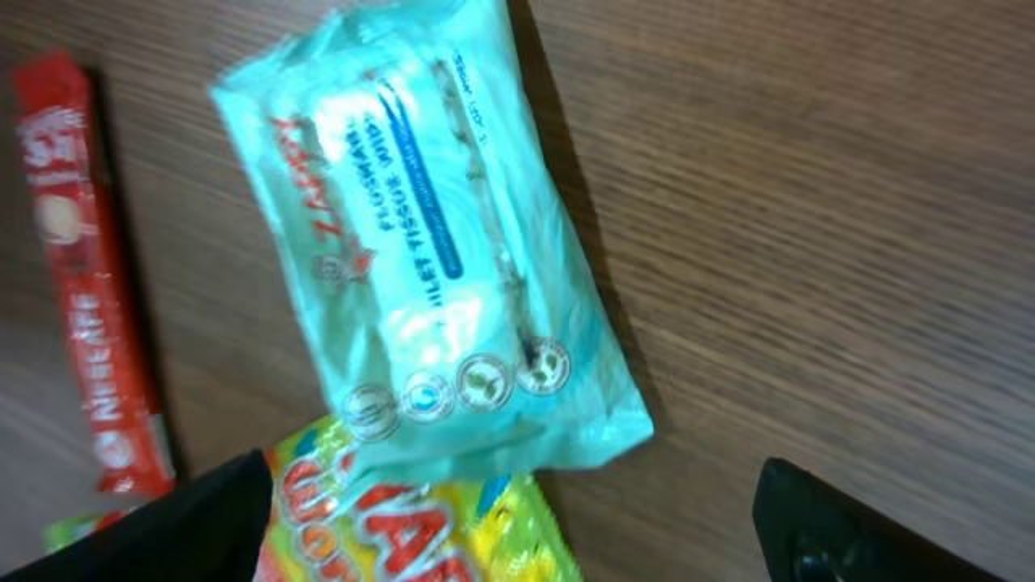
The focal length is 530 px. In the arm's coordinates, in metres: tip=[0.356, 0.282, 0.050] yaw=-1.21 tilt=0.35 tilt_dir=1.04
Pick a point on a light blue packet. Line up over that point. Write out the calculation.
Light blue packet: pixel (479, 388)
Going straight down, the gripper lands at: (546, 406)
Offset right in the image ≈ -0.017 m
Offset up in the image ≈ 0.004 m
Image right, in the arm's axes = (cos(yaw), sin(yaw)) = (cos(-1.21), sin(-1.21)) = (0.353, -0.936)
Image up, in the arm's axes = (-sin(yaw), cos(yaw)) = (0.936, 0.353)
Move = offset right · image right + offset up · image up = -0.017 · (0.353, -0.936) + 0.004 · (0.936, 0.353) = (-0.002, 0.017) m
Target = tip + move = (0.356, 0.282) + (-0.002, 0.017) = (0.354, 0.299) m
Distance to move = √((-0.002)² + 0.017²) = 0.017 m
Already lined up (within 0.02 m)? 0.017 < 0.02, so yes
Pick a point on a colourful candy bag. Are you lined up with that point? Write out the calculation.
Colourful candy bag: pixel (455, 532)
Going straight down, the gripper lands at: (546, 406)
Offset right in the image ≈ -0.028 m
Offset up in the image ≈ -0.046 m
Image right, in the arm's axes = (cos(yaw), sin(yaw)) = (cos(-1.21), sin(-1.21)) = (0.353, -0.936)
Image up, in the arm's axes = (-sin(yaw), cos(yaw)) = (0.936, 0.353)
Move = offset right · image right + offset up · image up = -0.028 · (0.353, -0.936) + (-0.046) · (0.936, 0.353) = (-0.053, 0.010) m
Target = tip + move = (0.356, 0.282) + (-0.053, 0.010) = (0.303, 0.292) m
Distance to move = √((-0.053)² + 0.010²) = 0.054 m
Lined up (within 0.02 m)? 0.054 ≥ 0.02, so no
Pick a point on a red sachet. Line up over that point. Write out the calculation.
Red sachet: pixel (59, 131)
Going straight down, the gripper lands at: (546, 406)
Offset right in the image ≈ -0.168 m
Offset up in the image ≈ 0.074 m
Image right, in the arm's axes = (cos(yaw), sin(yaw)) = (cos(-1.21), sin(-1.21)) = (0.353, -0.936)
Image up, in the arm's axes = (-sin(yaw), cos(yaw)) = (0.936, 0.353)
Move = offset right · image right + offset up · image up = -0.168 · (0.353, -0.936) + 0.074 · (0.936, 0.353) = (0.010, 0.183) m
Target = tip + move = (0.356, 0.282) + (0.010, 0.183) = (0.366, 0.465) m
Distance to move = √(0.010² + 0.183²) = 0.183 m
Already lined up (within 0.02 m)? 0.183 ≥ 0.02, so no
